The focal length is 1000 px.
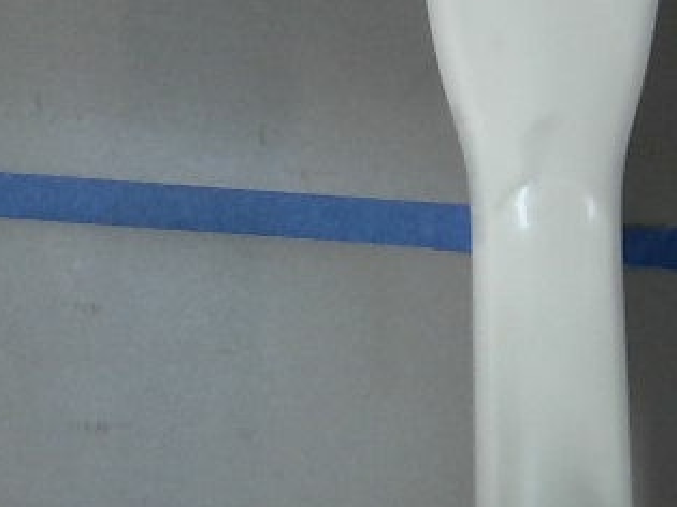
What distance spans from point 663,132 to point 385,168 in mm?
61

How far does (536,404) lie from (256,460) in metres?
0.103

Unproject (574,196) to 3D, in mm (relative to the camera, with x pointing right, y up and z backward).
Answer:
(36, 9, -148)

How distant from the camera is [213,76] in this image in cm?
22.4

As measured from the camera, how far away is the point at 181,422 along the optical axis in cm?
23.3

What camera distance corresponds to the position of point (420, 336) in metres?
0.222

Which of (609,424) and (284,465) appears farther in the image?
(284,465)

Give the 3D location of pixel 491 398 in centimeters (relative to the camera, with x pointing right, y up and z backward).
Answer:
(2.3, -2.2, -14.7)

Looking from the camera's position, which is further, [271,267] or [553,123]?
[271,267]

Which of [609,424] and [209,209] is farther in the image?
[209,209]

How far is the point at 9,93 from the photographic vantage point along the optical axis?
0.231 meters

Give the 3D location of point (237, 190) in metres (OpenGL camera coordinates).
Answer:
(-0.022, 0.014, -0.225)

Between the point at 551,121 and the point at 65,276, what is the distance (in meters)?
0.127

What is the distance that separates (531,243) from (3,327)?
138mm

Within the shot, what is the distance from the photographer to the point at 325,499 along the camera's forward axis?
0.753ft

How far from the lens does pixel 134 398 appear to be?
23.4 centimetres

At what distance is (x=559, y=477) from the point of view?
14.1 centimetres

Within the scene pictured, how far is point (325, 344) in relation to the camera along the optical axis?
22.6 centimetres

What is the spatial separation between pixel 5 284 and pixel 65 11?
62 mm

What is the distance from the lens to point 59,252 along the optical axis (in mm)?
233

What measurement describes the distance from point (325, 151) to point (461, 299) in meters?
0.044
